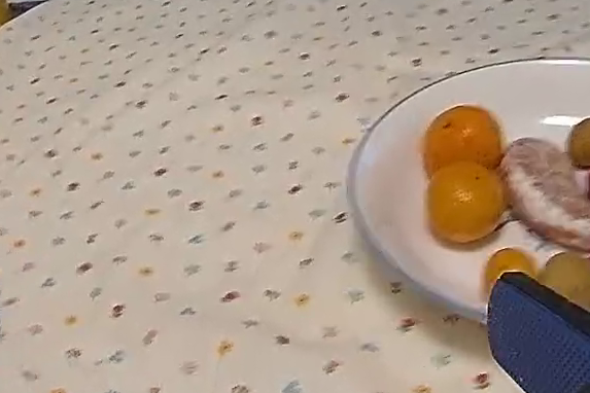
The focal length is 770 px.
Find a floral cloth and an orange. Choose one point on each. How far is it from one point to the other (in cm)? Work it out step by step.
Floral cloth: pixel (139, 152), depth ≈ 49.1 cm
Orange: pixel (464, 134), depth ≈ 37.4 cm
Gap in the image plane ≈ 17.8 cm
Depth gap = 49.1 − 37.4 = 11.7 cm
Distance = √(gap in the image plane² + depth gap²) = √(17.8² + 11.7²) = 21.3 cm
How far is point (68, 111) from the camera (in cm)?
55.5
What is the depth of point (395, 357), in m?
0.310
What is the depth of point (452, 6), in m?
0.593
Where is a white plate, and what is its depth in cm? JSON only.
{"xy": [539, 97], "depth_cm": 41.4}
